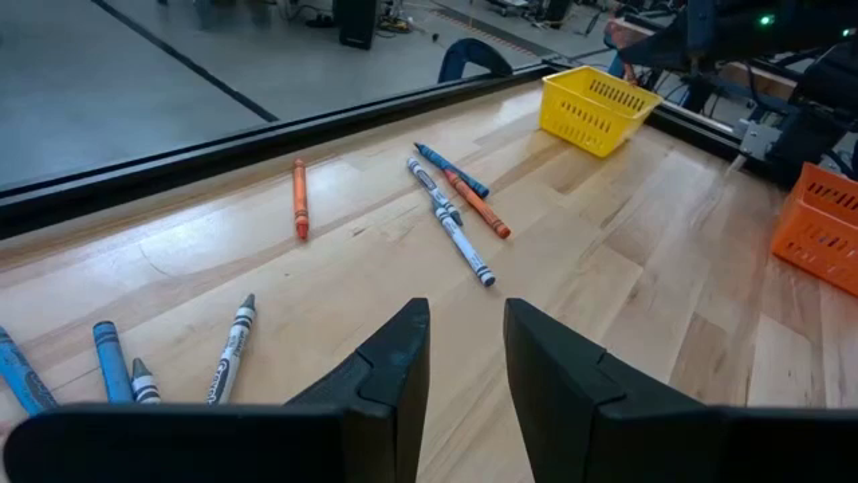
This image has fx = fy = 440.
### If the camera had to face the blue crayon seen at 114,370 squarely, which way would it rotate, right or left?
left

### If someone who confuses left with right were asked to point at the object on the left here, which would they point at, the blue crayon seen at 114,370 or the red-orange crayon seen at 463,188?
the red-orange crayon

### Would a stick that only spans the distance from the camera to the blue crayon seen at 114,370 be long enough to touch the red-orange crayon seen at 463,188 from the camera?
no

